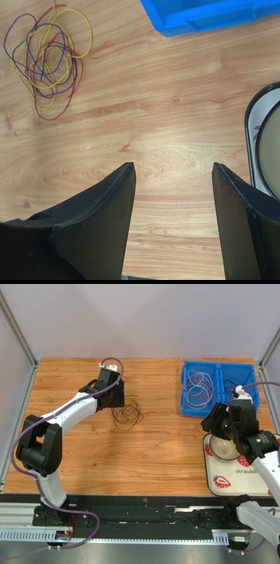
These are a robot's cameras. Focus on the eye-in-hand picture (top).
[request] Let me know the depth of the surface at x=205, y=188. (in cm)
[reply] About 33.0 cm.
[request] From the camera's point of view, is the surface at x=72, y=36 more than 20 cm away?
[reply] Yes.
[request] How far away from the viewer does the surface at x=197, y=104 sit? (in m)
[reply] About 0.330 m.
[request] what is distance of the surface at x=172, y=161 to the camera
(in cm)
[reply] About 35.4 cm.
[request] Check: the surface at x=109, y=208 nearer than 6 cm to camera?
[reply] No.
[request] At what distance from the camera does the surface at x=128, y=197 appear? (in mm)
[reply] About 127 mm.
